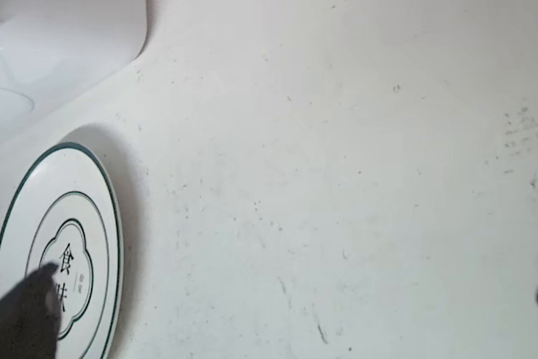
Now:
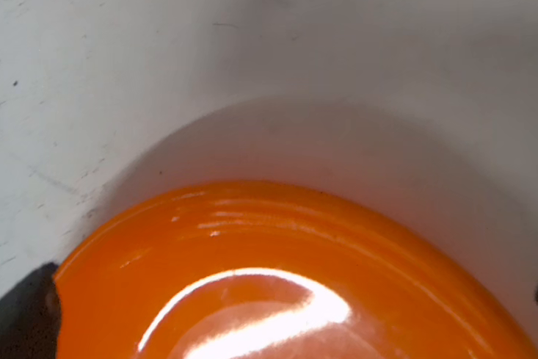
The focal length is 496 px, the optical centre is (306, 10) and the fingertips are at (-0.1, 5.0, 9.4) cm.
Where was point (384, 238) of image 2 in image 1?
out of view
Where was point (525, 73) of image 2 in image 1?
out of view
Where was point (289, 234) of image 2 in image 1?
out of view
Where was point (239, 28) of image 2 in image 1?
out of view
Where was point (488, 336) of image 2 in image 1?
out of view
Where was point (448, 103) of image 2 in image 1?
out of view
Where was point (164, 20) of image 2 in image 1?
[456, 351]
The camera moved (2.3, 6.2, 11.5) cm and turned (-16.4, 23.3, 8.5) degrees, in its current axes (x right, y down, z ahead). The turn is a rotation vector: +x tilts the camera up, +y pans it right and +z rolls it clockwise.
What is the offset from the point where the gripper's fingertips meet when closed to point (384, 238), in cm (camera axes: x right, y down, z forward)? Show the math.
Match in image 1: out of view, so can't triangulate
Depth ~ 12.1 cm
Right of the camera ~ 1.9 cm
Down from the camera ~ 5.2 cm
Offset = (right, down, depth) - fingertips = (1.9, 5.2, 12.1) - (-0.1, 5.0, 9.4) = (2.0, 0.2, 2.7) cm
Between the fingers? no
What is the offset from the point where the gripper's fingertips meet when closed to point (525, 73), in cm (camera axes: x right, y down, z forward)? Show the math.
Match in image 1: out of view, so can't triangulate
Depth ~ 11.5 cm
Right of the camera = (x - centre x) * depth / focal length = (525 - 306) * 11.5 / 496 = 5.1 cm
Down from the camera = (y - centre y) * depth / focal length = (73 - 10) * 11.5 / 496 = 1.5 cm
Offset = (right, down, depth) - fingertips = (5.1, 1.5, 11.5) - (-0.1, 5.0, 9.4) = (5.2, -3.5, 2.1) cm
Between the fingers? no
